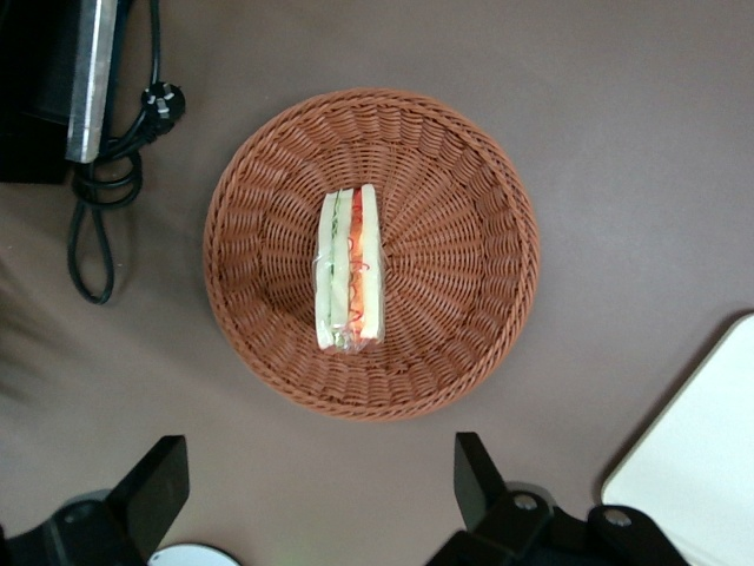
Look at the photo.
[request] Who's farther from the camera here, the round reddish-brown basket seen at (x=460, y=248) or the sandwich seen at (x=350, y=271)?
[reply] The round reddish-brown basket, it's more distant.
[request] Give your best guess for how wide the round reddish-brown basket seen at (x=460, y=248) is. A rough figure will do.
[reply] I'd put it at 0.29 meters.
